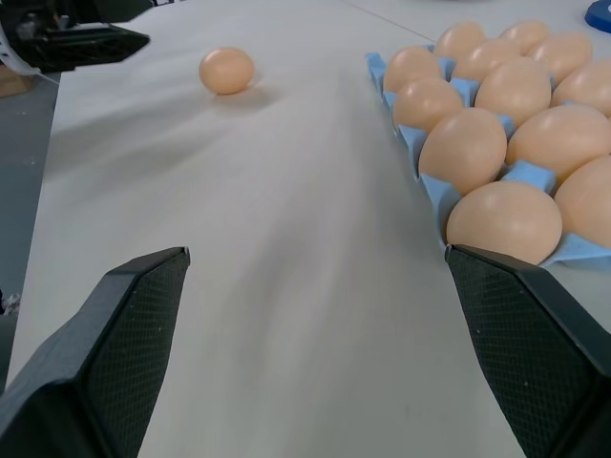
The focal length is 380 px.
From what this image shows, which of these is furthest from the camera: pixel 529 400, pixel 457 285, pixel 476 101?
pixel 476 101

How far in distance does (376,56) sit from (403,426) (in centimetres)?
28.3

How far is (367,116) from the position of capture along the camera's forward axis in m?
0.304

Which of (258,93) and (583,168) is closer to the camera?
(583,168)

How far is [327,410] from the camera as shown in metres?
0.144

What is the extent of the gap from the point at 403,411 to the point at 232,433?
64 millimetres

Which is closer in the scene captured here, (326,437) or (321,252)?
(326,437)

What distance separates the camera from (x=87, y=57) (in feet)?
0.970

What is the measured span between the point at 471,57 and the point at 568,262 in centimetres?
16.3

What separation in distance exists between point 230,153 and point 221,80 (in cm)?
8.9

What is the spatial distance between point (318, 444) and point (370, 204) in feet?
0.447

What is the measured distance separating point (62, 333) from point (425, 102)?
0.741 feet

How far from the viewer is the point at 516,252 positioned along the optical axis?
15.8cm

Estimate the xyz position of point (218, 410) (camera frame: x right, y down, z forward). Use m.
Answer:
(-0.033, 0.072, 0.148)

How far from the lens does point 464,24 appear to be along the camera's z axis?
30.0 centimetres

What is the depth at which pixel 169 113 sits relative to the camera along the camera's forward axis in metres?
0.350

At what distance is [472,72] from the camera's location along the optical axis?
0.263 meters

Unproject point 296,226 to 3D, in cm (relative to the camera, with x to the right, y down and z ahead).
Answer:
(-0.3, -0.1, 22.1)

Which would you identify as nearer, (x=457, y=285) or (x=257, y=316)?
(x=457, y=285)

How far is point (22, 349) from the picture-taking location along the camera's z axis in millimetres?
183

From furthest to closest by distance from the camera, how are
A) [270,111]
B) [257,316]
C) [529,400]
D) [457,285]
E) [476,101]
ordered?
[270,111]
[476,101]
[257,316]
[457,285]
[529,400]

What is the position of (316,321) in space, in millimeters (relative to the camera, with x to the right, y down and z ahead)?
(7, 43, 175)

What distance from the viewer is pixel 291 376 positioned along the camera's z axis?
0.156m
